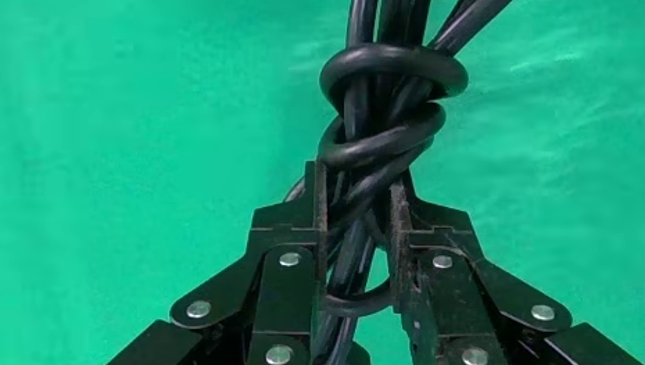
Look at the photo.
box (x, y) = not visible
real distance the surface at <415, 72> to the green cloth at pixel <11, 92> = 24 cm
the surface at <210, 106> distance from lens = 28 cm
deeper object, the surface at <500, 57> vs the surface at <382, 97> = the surface at <500, 57>
